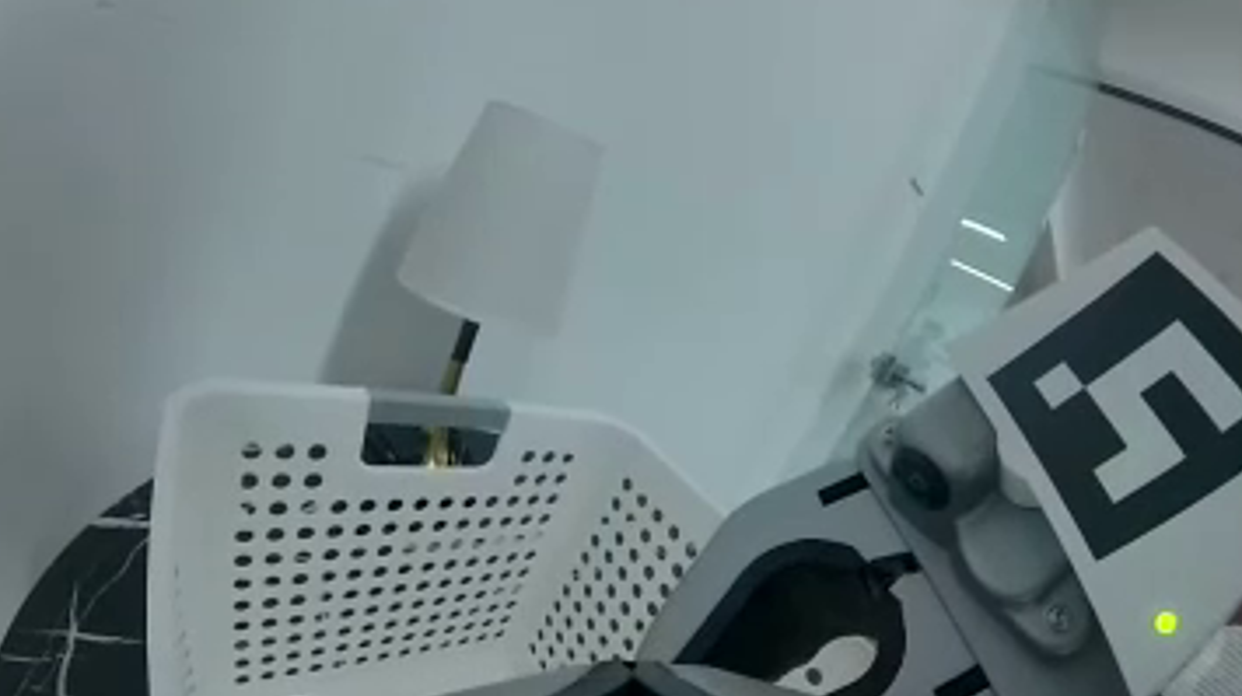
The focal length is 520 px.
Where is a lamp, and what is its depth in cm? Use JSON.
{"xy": [502, 229], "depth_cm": 41.1}
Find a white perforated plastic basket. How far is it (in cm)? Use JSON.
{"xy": [323, 589], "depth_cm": 25.9}
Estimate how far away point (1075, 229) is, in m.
2.17
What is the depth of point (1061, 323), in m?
0.10
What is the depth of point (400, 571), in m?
0.29
